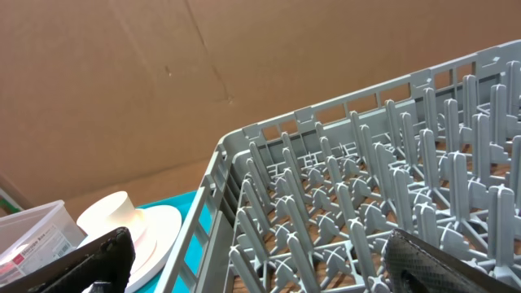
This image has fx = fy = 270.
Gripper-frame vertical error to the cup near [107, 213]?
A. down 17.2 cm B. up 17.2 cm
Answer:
A
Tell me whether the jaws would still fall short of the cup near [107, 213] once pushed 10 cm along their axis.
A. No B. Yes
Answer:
B
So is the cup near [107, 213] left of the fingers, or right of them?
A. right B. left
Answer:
B
